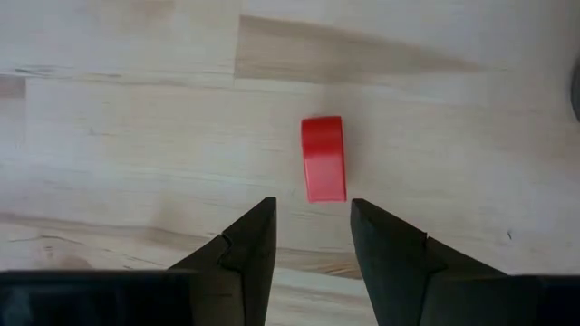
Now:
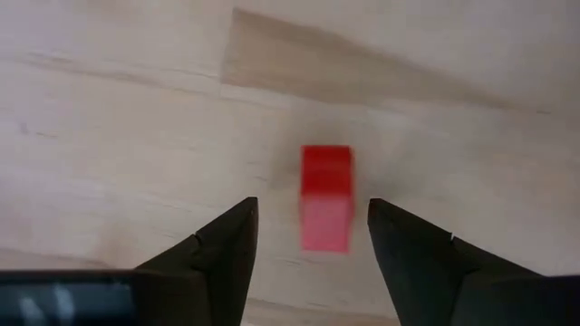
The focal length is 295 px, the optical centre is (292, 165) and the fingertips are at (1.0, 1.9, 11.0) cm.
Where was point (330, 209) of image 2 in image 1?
[327, 169]
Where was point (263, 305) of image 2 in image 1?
[287, 252]
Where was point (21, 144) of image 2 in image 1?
[89, 143]
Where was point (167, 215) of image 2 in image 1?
[204, 187]
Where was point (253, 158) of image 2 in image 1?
[266, 134]
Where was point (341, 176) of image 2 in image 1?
[334, 141]
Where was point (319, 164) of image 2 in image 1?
[316, 133]
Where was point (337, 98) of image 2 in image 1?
[331, 78]
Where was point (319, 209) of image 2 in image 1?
[319, 170]
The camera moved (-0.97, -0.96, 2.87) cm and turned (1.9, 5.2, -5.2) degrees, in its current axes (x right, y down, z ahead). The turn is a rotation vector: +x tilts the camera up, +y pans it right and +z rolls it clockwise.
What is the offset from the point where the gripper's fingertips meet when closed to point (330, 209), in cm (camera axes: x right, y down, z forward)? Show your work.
Match in image 1: (327, 169)
Lens distortion: small
With the camera's turn undone = (327, 169) rotated by (-1.9, -5.2, 5.2) degrees = (299, 181)
Parallax in x = 299 - 330 = -31 px
Pixels from centre = 299 - 292 = 7 px
Depth = (focal length × move right - pixels from centre × move ahead) / parallax = (295 × (-0.97) - 7 × 2.87) / (-31) = (-286.15 - 20.09) / (-31) = -306.24 / (-31) = 9.9 cm
Right of the camera = (x - centre x) × depth / focal length = (330 - 292) × 9.9 / 295 = 1.3 cm
Down from the camera = (y - centre y) × depth / focal length = (209 - 165) × 9.9 / 295 = 1.5 cm
From the fingertips = (right, down, depth) - fingertips = (1.3, 1.5, 9.9) - (1.0, 1.9, 11.0) = (0.3, -0.4, -1.1) cm
Between the fingers? yes
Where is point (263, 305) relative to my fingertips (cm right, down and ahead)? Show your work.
Match in image 1: (287, 252)
Lens distortion: small
With the camera's turn undone = (287, 252) rotated by (-1.9, -5.2, 5.2) degrees = (251, 261)
Parallax in y = 261 - 305 = -44 px
Pixels from centre = 261 - 165 = 96 px
Depth = (focal length × move down - pixels from centre × move ahead) / parallax = (295 × (-0.96) - 96 × 2.87) / (-44) = (-283.2 - 275.52) / (-44) = -558.72 / (-44) = 12.7 cm
Right of the camera = (x - centre x) × depth / focal length = (263 - 292) × 12.7 / 295 = -1.2 cm
Down from the camera = (y - centre y) × depth / focal length = (305 - 165) × 12.7 / 295 = 6.0 cm
From the fingertips = (right, down, depth) - fingertips = (-1.2, 6.0, 12.7) - (1.0, 1.9, 11.0) = (-2.2, 4.1, 1.7) cm
Between the fingers? no
